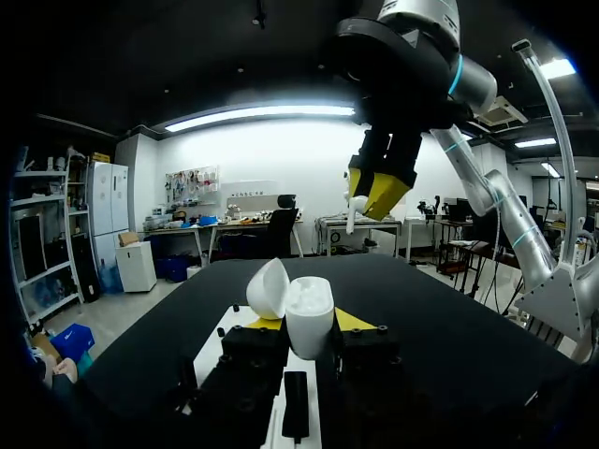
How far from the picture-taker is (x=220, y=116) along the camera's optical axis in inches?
94.27

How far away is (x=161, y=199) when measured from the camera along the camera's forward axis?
2.863m

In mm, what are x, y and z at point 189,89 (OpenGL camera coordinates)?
(-1970, 2331, -2017)

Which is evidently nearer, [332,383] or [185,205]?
[332,383]

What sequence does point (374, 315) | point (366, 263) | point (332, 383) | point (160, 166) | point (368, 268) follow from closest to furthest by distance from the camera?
point (332, 383) < point (374, 315) < point (368, 268) < point (366, 263) < point (160, 166)

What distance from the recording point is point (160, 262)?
2248mm

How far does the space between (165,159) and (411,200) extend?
4.648 meters

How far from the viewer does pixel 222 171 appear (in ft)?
9.564

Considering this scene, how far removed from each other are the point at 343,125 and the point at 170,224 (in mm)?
3264

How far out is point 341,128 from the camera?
2991 millimetres

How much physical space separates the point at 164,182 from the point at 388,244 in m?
4.133

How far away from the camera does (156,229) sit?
2.421m

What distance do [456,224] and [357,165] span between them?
8.644 ft

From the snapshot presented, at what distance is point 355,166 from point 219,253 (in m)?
2.775

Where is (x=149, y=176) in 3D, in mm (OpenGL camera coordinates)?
(-3062, 1108, -2617)

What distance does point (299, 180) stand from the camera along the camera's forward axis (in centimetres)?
303.0

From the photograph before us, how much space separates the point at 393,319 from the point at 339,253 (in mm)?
2524

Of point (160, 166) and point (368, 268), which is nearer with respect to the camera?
point (368, 268)

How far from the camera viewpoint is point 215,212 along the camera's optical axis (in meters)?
2.977

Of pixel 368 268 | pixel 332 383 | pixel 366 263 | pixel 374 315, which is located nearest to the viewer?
pixel 332 383

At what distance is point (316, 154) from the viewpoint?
9.871 feet

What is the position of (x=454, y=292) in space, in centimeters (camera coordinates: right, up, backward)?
(32.8, -13.2, -36.0)

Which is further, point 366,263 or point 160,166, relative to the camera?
point 160,166
